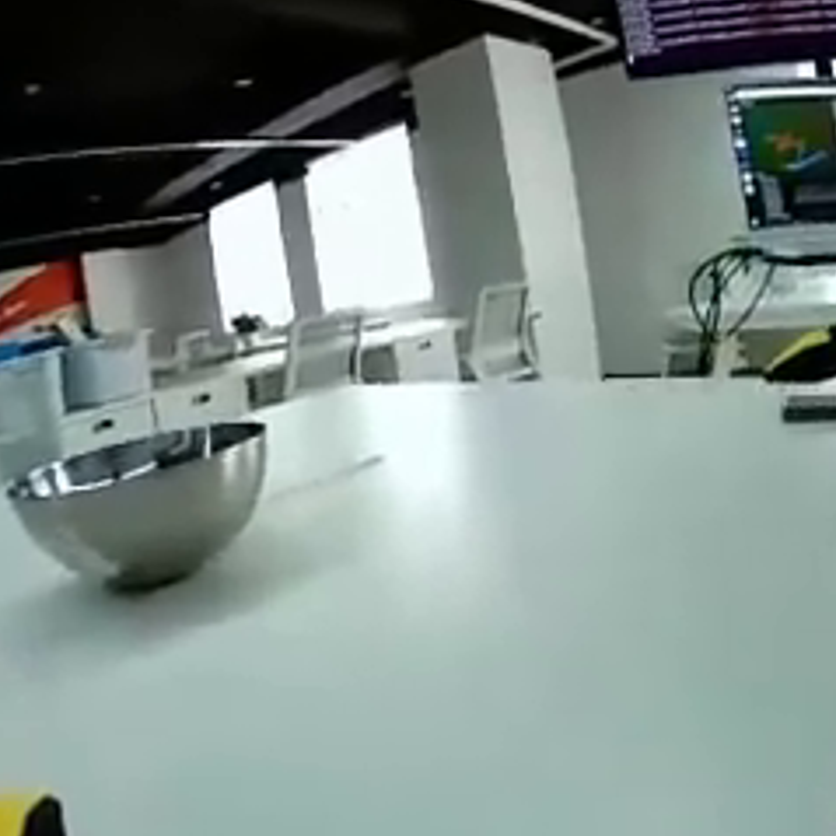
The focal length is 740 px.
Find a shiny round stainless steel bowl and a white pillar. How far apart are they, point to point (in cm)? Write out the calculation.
Shiny round stainless steel bowl: at (145, 512), depth ≈ 42.3 cm
White pillar: at (494, 180), depth ≈ 441.6 cm
Offset across the image ≈ 182.0 cm
Depth offset = 441.6 - 42.3 = 399.3 cm
Total distance = √(offset across the image² + depth offset²) = √(182.0² + 399.3²) = 438.8 cm
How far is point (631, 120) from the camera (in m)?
4.75
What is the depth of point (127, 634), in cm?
41.3
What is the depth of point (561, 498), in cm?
55.9
